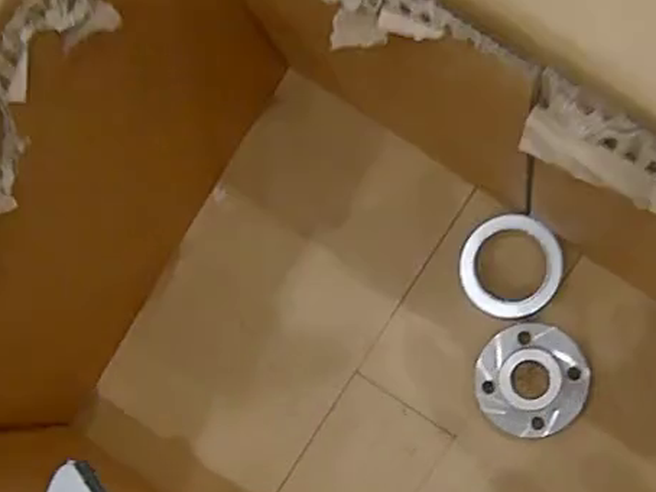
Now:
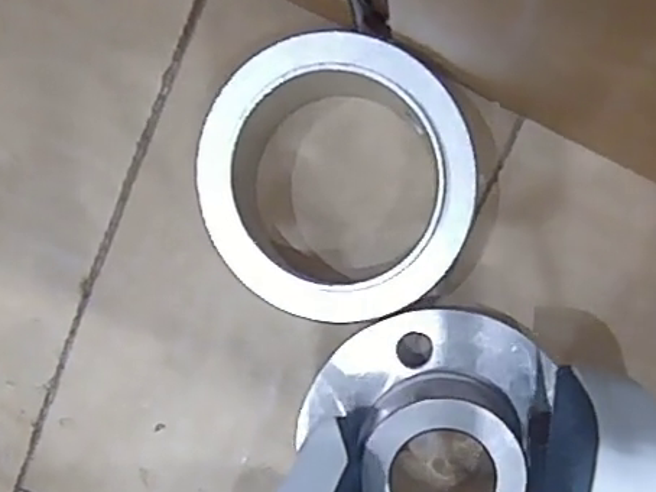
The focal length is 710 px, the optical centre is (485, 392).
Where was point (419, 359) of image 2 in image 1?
[526, 341]
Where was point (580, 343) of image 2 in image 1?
[592, 345]
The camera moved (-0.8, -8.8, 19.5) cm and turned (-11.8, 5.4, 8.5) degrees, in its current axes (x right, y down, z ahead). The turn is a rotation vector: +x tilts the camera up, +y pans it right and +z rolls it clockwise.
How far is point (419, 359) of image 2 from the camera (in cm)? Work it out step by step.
In image 1: (526, 341)
Lens distortion: small
With the camera's turn undone = (526, 341) rotated by (11.8, -5.4, -8.5) degrees = (440, 189)
Shift in y = 189 - 359 = -170 px
Pixels from centre = 189 - 392 = -203 px
Depth = (focal length * move down - pixels from centre * move ahead) / shift = (710 * (-8.8) - (-203) * 19.5) / (-170) = (-6248 - (-3958.5)) / (-170) = -2289.5 / (-170) = 13.5 cm
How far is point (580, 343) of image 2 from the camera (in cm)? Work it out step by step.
In image 1: (592, 345)
Lens distortion: small
With the camera's turn undone = (592, 345) rotated by (11.8, -5.4, -8.5) degrees = (508, 185)
Shift in y = 185 - 343 = -158 px
Pixels from centre = 185 - 392 = -207 px
Depth = (focal length * move down - pixels from centre * move ahead) / shift = (710 * (-8.8) - (-207) * 19.5) / (-158) = (-6248 - (-4036.5)) / (-158) = -2211.5 / (-158) = 14.0 cm
